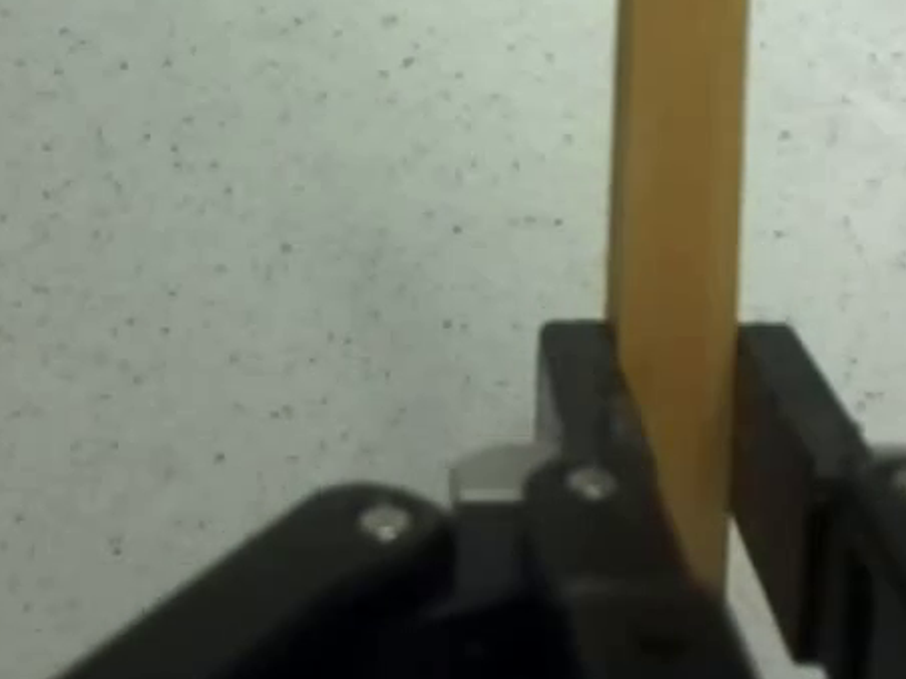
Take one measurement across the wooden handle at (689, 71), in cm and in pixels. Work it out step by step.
Real span: about 1.3 cm
Endpoints: (619, 69), (745, 74)
Span in pixels = sqrt((745 - 619)^2 + (74 - 69)^2) = 126 px
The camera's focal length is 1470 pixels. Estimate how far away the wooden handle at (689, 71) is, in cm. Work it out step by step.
Distance from the camera = focal length * real span / span in pixels = 1470 * 1.3 / 126 = 15.2 cm
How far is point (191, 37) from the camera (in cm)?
30.7
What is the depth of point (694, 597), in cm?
10.4
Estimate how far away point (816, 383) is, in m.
0.149
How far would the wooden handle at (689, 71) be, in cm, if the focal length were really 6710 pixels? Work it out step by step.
Distance from the camera = focal length * real span / span in pixels = 6710 * 1.3 / 126 = 69.2 cm
